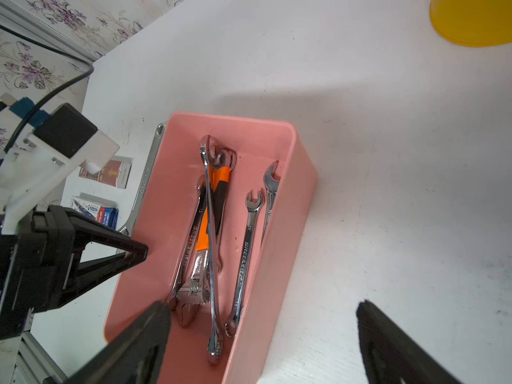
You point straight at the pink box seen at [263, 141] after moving 0.01 metres to the right and 0.03 metres up.
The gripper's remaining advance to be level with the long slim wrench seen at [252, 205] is 0.15 metres.
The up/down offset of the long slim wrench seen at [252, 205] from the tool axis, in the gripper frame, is 0.04 metres down.
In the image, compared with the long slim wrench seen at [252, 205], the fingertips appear lower.
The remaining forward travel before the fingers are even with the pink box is 0.15 metres.
